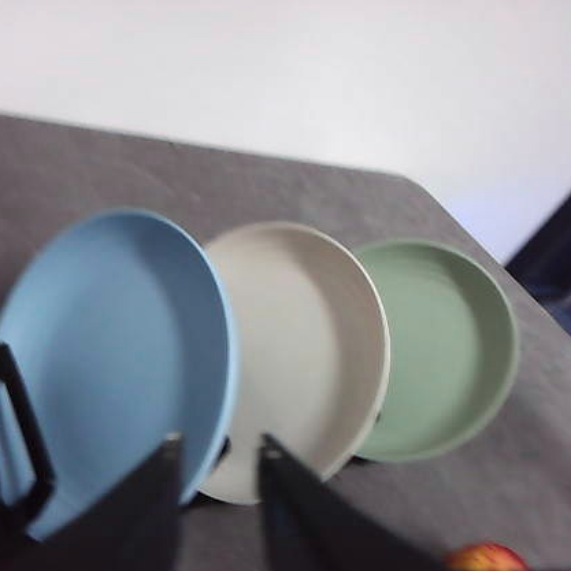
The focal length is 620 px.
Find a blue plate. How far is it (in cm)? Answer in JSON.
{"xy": [118, 325], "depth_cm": 39.1}
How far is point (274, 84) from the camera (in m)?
0.870
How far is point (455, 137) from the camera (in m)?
1.133
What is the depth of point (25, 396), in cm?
37.3
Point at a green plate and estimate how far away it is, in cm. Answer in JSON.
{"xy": [449, 314], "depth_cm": 53.8}
